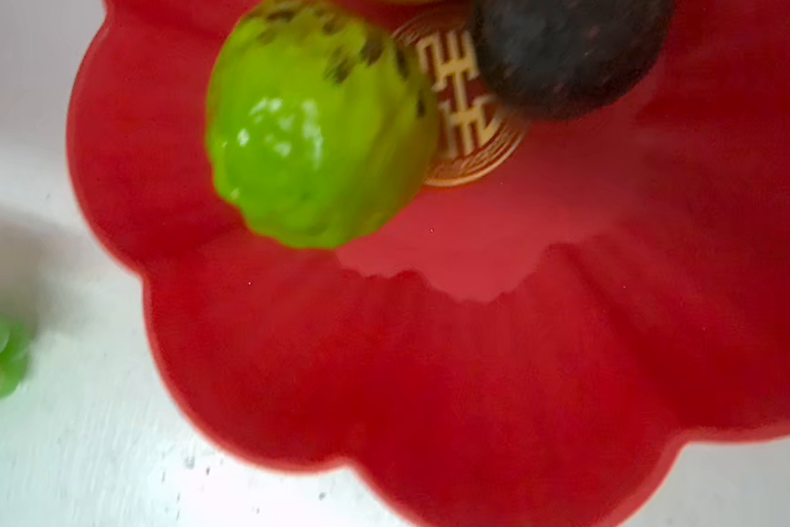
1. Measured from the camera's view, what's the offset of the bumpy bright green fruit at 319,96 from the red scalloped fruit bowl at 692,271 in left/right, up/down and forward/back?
10.9 cm left; 4.5 cm up; 1.6 cm back
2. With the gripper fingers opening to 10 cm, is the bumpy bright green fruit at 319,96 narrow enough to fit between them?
Yes
